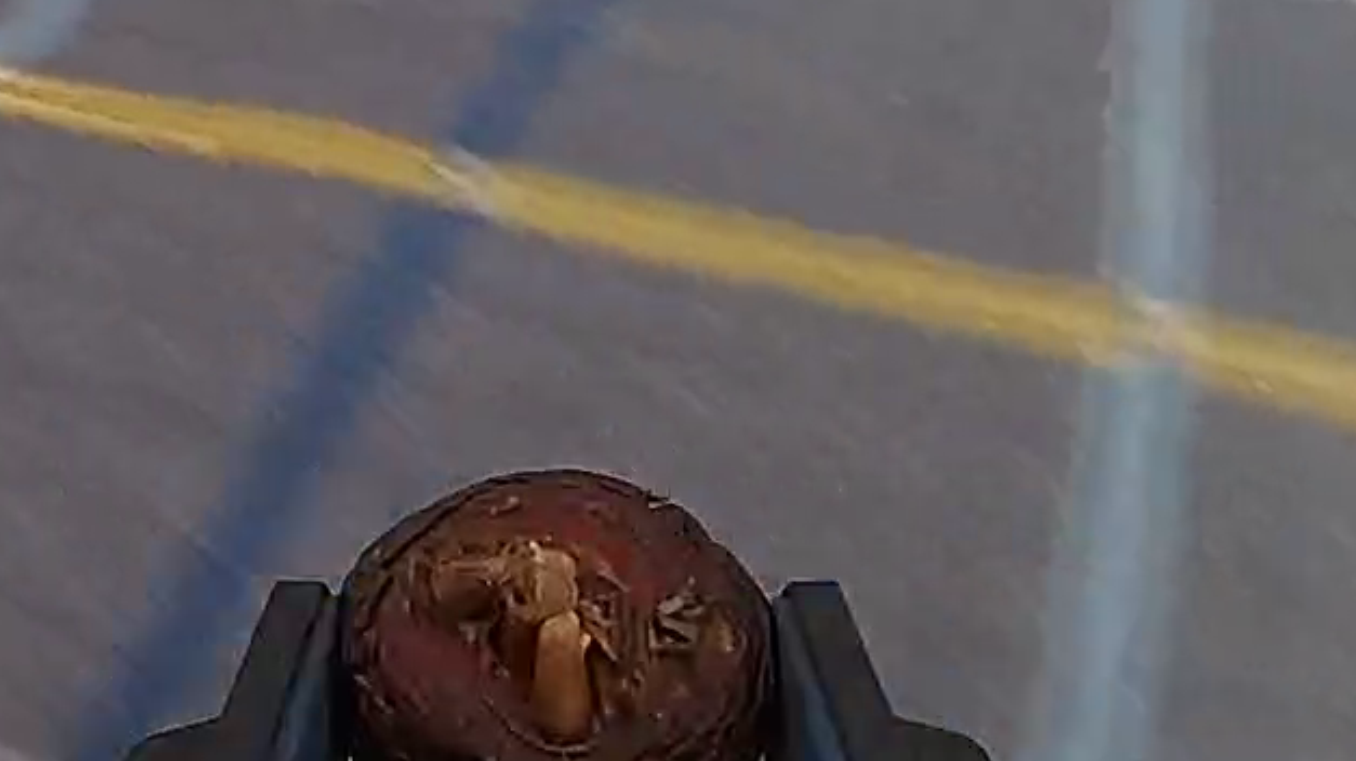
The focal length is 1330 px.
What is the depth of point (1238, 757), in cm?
12.9
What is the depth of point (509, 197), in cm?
20.0
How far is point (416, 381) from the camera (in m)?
0.18
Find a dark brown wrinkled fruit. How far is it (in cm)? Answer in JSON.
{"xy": [556, 649], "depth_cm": 10.1}
